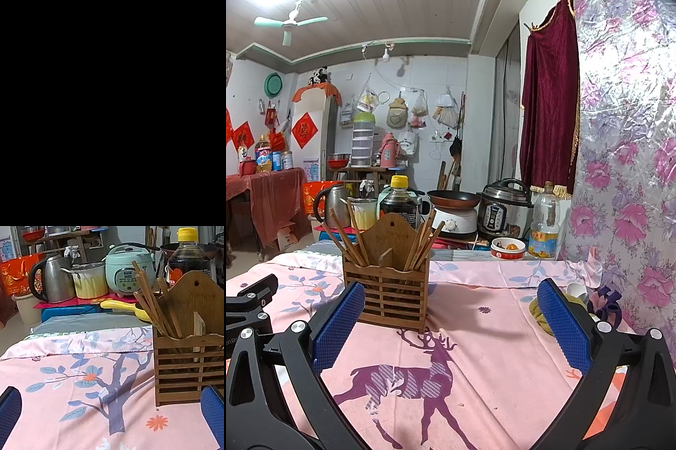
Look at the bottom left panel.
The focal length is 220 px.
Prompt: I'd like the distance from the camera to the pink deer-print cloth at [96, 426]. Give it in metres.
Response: Approx. 0.310 metres.

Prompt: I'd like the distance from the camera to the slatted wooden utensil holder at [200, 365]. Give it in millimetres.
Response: Approx. 305 millimetres.

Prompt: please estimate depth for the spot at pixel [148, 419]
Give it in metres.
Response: Approx. 0.314 metres.

